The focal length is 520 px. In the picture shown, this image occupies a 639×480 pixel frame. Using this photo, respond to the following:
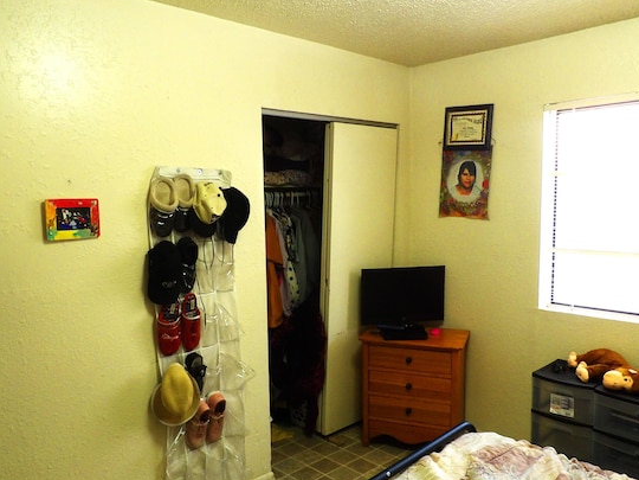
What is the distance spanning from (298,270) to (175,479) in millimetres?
1530

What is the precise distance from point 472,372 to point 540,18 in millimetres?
2126

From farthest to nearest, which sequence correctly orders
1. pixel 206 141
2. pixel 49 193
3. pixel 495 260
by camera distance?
1. pixel 495 260
2. pixel 206 141
3. pixel 49 193

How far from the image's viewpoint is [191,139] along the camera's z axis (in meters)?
2.55

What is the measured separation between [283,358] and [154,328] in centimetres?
125

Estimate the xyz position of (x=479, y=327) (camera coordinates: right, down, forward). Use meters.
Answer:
(1.04, 0.57, 3.35)

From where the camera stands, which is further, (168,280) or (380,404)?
(380,404)

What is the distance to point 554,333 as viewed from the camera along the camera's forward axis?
3.00m

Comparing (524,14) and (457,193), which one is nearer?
(524,14)

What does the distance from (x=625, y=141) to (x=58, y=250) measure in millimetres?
2844

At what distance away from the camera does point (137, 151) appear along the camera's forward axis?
93.0 inches

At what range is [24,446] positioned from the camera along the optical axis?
207cm

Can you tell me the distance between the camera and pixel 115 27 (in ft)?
7.45

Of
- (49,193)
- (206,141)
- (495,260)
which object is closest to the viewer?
(49,193)

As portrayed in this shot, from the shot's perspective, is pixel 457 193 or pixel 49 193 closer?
pixel 49 193

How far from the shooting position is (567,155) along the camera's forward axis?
119 inches

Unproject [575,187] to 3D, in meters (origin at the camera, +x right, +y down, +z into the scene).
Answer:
(1.47, -0.30, 2.99)

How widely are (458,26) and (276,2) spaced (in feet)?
3.30

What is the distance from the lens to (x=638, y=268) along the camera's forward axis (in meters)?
2.77

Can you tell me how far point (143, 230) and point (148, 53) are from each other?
2.61ft

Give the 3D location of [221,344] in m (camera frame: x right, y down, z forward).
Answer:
(-0.51, 0.54, 2.69)

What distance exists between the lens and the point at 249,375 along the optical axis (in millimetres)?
2817

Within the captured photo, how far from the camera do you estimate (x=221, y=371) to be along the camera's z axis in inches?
106
